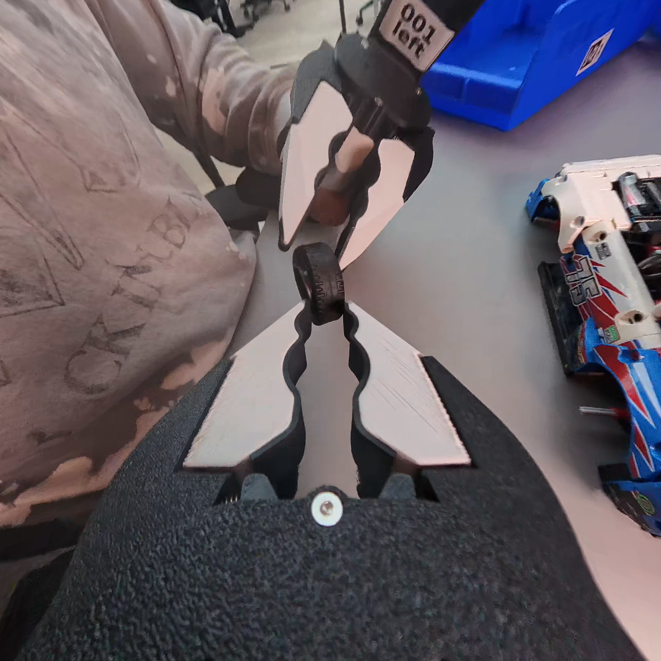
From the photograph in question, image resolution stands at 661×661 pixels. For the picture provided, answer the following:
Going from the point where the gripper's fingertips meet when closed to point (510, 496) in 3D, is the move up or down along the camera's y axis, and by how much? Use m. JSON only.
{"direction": "down", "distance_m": 0.049}

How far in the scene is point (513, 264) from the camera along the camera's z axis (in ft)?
0.791

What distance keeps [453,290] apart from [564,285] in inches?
3.11

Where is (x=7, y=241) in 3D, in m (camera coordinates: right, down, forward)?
(-0.169, -0.047, 0.145)

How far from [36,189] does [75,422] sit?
139 mm

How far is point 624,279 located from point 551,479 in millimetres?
128

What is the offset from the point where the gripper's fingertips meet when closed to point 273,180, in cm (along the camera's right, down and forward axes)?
(-7.1, -17.3, 19.3)

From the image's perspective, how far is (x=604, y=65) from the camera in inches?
14.12

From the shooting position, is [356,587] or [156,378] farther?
[156,378]

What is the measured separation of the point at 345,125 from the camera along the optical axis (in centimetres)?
15.6

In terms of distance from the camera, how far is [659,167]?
7.96 inches

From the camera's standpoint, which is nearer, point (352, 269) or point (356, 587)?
point (356, 587)

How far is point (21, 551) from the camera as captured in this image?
0.751 feet

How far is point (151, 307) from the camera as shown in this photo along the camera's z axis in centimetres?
20.4

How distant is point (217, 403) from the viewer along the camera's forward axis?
0.078 meters

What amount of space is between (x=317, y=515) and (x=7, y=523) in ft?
0.971

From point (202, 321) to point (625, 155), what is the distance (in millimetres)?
436

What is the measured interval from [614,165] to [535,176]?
81 millimetres

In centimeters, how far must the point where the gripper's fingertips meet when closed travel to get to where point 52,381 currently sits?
16.7

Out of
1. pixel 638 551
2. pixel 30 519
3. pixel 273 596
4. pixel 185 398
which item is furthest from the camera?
pixel 30 519

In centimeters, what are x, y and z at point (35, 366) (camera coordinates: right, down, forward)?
(-16.4, 2.0, 15.4)

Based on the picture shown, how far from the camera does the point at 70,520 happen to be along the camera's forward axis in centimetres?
22.6

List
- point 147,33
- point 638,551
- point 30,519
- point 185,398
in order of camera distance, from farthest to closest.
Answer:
point 147,33 > point 30,519 > point 638,551 > point 185,398

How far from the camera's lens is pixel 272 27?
301.6 centimetres

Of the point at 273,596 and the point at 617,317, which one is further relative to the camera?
the point at 617,317

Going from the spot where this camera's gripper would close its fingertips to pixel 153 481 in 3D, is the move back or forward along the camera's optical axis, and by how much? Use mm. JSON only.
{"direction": "back", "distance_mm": 93}

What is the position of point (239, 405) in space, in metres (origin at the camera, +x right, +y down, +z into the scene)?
(-0.025, 0.021, 0.077)
